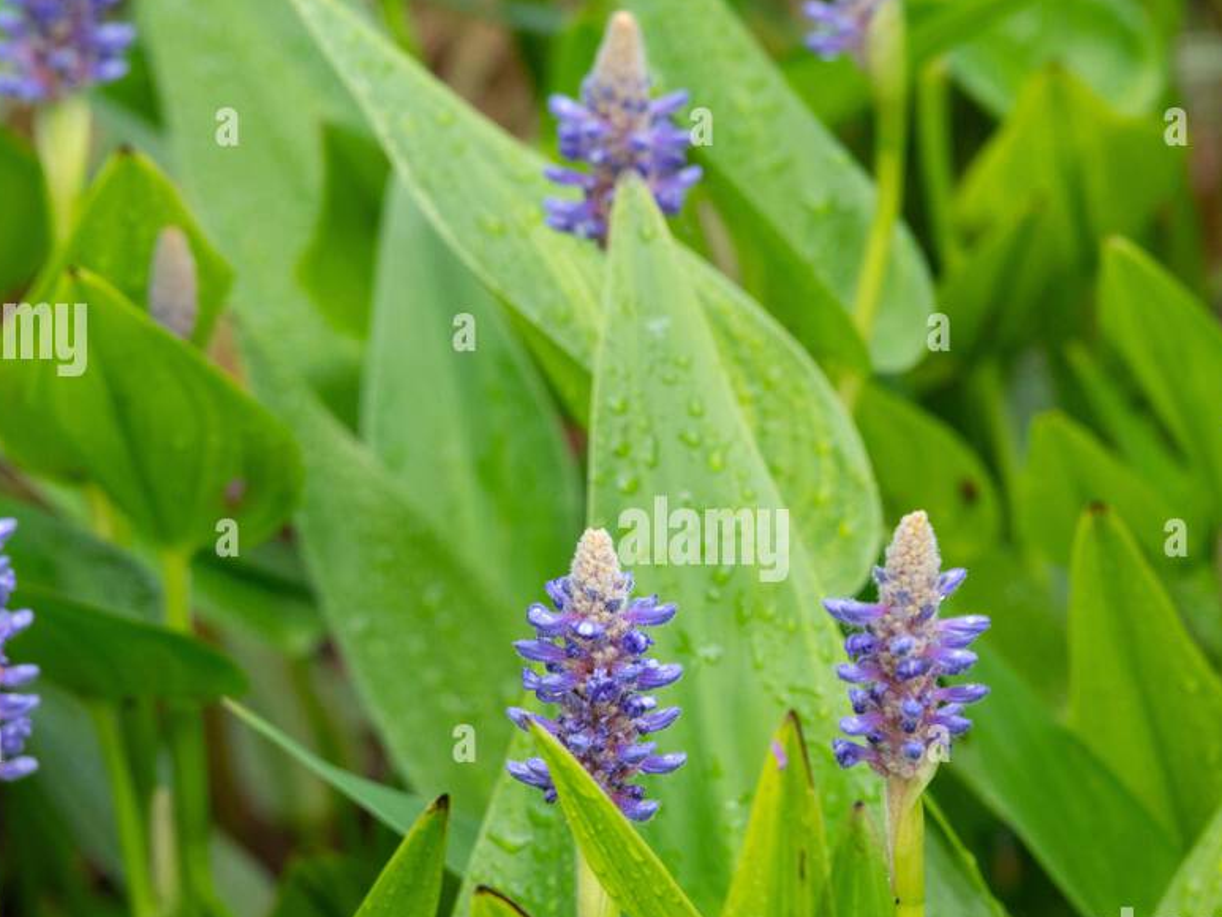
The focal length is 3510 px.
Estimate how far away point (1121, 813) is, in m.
1.00
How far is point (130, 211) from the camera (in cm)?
104.0
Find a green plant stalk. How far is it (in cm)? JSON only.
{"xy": [143, 895], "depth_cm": 109.6}
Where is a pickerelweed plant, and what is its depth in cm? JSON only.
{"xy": [908, 739], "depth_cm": 78.9}
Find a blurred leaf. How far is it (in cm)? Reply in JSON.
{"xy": [571, 282], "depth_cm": 102.3}
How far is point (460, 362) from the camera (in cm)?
115.0
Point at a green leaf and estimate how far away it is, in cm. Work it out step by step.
Location: (718, 569)
Opposite edges: (633, 181), (724, 889)
Apparent span = √((724 − 633)² + (889 − 181)²) = 714 px
Actual span ≈ 18.6 cm
Distance from the camera = focal length × actual span ÷ apparent span = 3510 × 18.6 ÷ 714 = 91.4 cm
